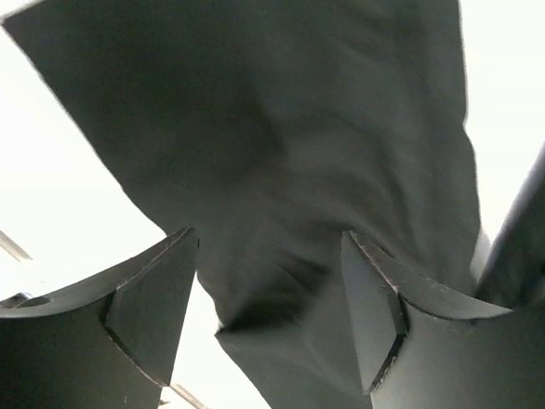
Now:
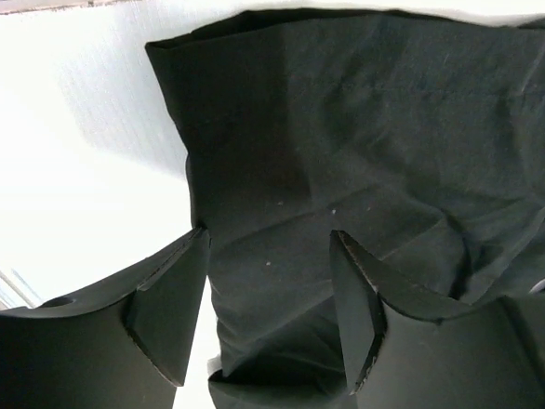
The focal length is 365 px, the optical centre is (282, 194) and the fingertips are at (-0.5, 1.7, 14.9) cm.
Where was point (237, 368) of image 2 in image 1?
[233, 321]
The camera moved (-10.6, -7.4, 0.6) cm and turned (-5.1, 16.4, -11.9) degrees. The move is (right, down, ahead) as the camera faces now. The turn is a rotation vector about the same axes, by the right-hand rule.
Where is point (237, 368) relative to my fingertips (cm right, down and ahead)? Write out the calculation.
Match in image 1: (233, 321)
Lens distortion: small
Without the rotation = (233, 321) rotated by (5.1, -16.4, 11.9) degrees = (98, 271)
Disparity in x = 98 - 237 = -139 px
Pixels from centre = 98 - 282 = -184 px
Depth = (focal length * move right - pixels from centre * move ahead) / disparity = (365 * (-10.6) - (-184) * 0.6) / (-139) = (-3869 - (-110.4)) / (-139) = -3758.6 / (-139) = 27.0 cm
Right of the camera ≈ -3.4 cm
Down from the camera ≈ 13.1 cm
From the fingertips = (right, down, depth) - fingertips = (-3.4, 13.1, 27.0) - (-0.5, 1.7, 14.9) = (-2.9, 11.4, 12.1) cm
Between the fingers? no
